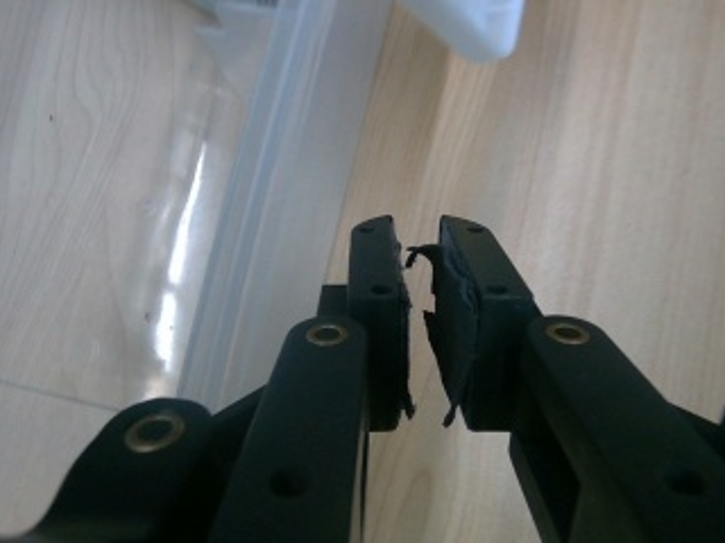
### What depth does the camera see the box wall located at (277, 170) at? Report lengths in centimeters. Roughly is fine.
18cm, roughly.

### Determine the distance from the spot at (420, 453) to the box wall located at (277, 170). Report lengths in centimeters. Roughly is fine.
It's about 11cm.

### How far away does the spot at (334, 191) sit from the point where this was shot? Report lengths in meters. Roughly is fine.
The depth is 0.18m.

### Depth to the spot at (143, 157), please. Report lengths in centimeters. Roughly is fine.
Depth: 19cm.

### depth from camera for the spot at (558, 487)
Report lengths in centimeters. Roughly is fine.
Roughly 7cm from the viewpoint.

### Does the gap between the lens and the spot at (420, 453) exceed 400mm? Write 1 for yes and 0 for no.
0

